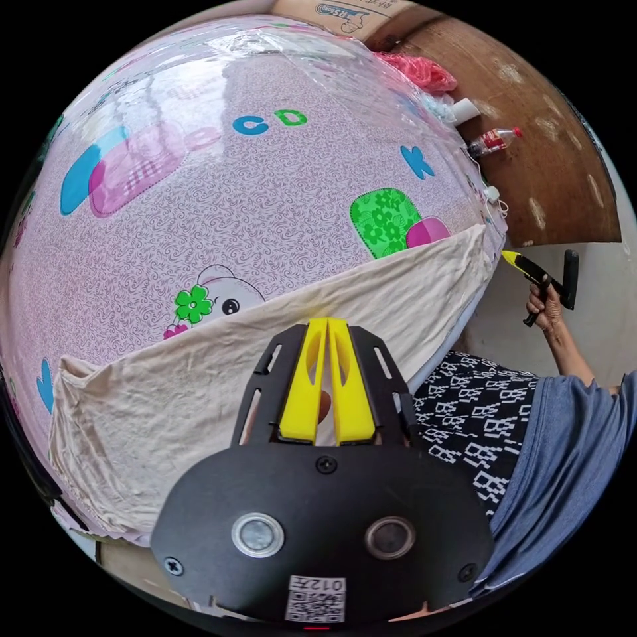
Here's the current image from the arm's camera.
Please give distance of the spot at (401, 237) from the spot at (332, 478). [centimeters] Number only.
27.1
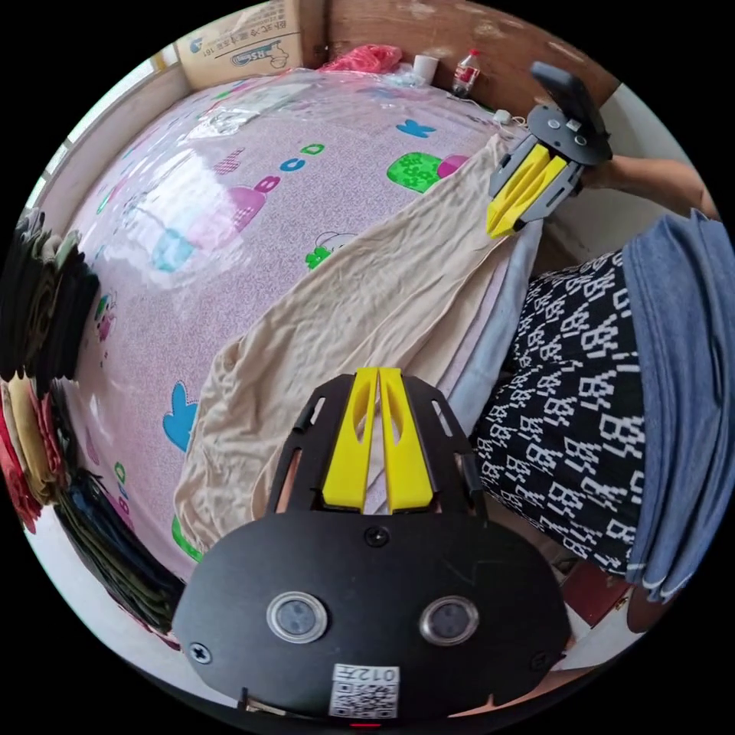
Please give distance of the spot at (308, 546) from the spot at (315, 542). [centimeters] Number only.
0.2
